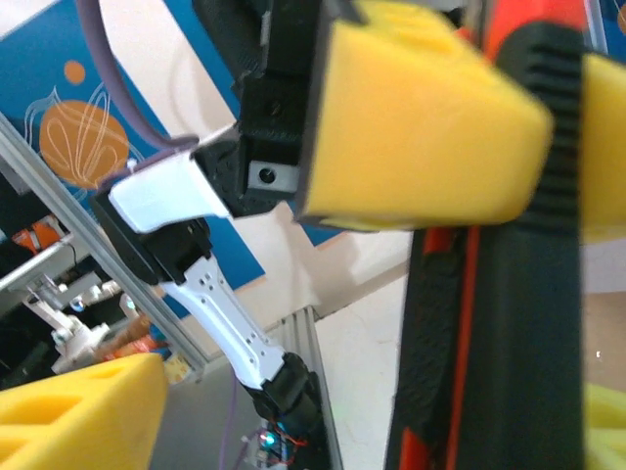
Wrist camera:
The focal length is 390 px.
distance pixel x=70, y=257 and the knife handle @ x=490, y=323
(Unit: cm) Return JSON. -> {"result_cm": 99.6}
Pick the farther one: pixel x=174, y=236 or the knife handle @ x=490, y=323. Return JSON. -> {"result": "pixel x=174, y=236"}
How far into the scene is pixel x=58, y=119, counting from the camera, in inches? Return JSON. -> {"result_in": 27.4}
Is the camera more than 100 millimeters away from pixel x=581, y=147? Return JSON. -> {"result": false}
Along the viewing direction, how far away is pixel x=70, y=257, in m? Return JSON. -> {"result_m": 0.869}
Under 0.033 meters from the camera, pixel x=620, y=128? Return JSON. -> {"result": false}
